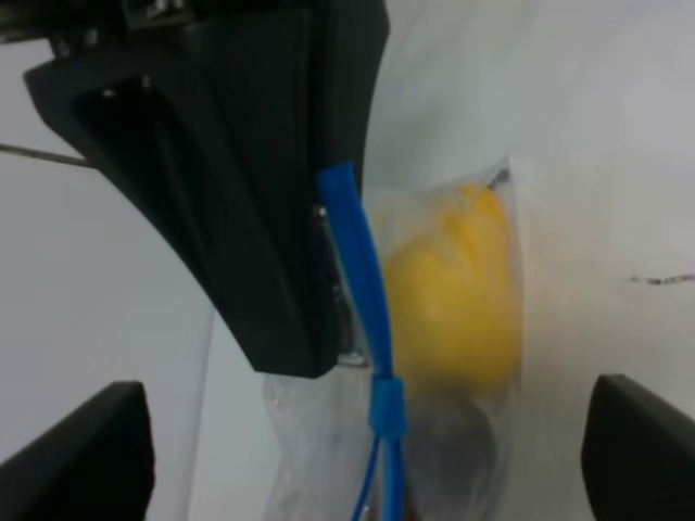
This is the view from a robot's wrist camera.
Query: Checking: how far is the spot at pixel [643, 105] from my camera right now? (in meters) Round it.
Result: Approx. 0.22 meters.
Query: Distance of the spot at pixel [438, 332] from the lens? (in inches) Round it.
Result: Approx. 8 inches.
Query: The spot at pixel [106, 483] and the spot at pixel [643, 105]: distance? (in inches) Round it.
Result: Approx. 8 inches.
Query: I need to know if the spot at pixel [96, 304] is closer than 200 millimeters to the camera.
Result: Nope.
